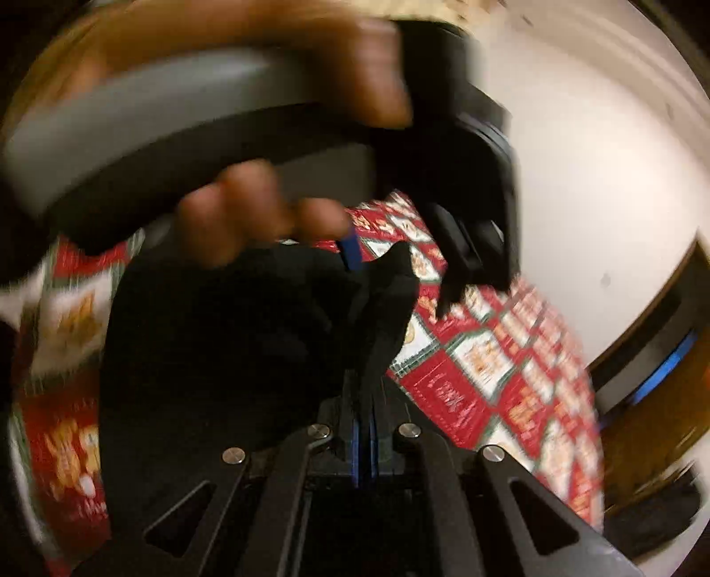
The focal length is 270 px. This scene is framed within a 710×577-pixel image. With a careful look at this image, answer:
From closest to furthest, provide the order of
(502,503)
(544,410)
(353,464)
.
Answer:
(502,503)
(353,464)
(544,410)

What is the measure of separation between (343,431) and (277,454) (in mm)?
22

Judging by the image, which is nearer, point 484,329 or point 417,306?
point 417,306

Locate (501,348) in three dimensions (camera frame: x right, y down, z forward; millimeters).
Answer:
(211, 62, 359)

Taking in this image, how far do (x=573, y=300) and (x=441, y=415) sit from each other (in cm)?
210.5

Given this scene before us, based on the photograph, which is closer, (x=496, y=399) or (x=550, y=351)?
(x=496, y=399)

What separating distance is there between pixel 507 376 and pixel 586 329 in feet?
6.548

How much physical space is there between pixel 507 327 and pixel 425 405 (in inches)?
12.52

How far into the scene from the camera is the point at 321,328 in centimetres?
17.7

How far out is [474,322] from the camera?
36.3 cm

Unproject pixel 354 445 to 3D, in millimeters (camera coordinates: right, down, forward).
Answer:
(-1, 42, 74)

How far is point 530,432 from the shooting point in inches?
9.63

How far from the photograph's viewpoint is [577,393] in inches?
18.07

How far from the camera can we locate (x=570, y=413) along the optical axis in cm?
35.7

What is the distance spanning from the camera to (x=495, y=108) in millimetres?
77

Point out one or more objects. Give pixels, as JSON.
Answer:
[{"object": "pants", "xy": [221, 355]}]

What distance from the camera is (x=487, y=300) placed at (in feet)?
1.532

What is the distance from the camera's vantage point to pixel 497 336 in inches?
14.93
